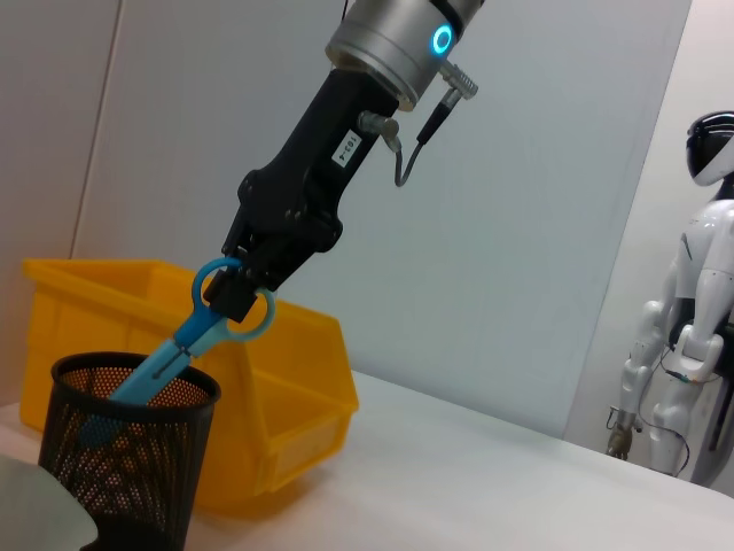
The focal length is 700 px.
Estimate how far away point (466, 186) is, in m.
0.85
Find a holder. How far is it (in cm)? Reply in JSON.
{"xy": [126, 459], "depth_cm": 32.6}
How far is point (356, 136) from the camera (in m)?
0.37
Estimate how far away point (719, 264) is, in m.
1.82
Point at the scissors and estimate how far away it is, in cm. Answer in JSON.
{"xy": [184, 344], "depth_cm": 37.5}
